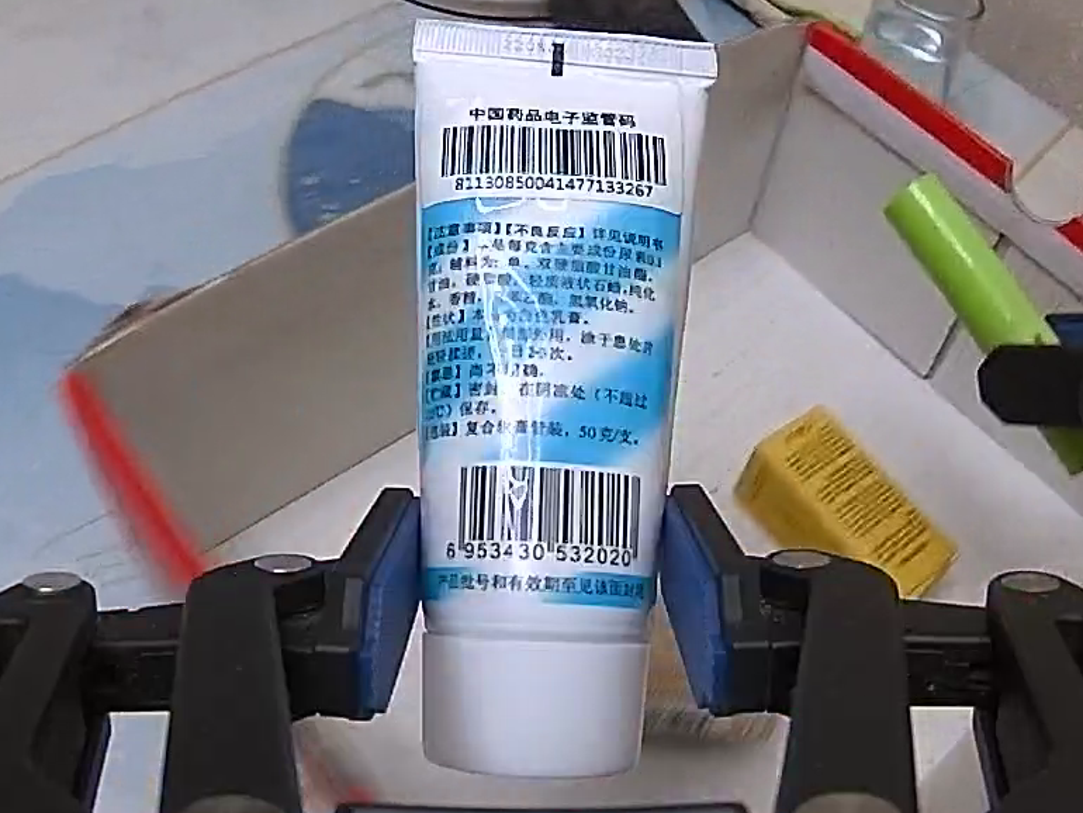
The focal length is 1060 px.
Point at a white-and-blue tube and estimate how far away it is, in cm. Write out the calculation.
Position in the image: (553, 338)
Edge pixels: (418, 398), (674, 409)
Size in the image = √((674 − 418)² + (409 − 398)²) = 256 px
Real size ≈ 3.5 cm
Distance = focal length × real size ÷ size in the image = 1060 × 3.5 ÷ 256 = 14.5 cm
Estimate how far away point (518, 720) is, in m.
0.14
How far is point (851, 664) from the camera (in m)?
0.08
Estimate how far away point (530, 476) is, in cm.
13.9
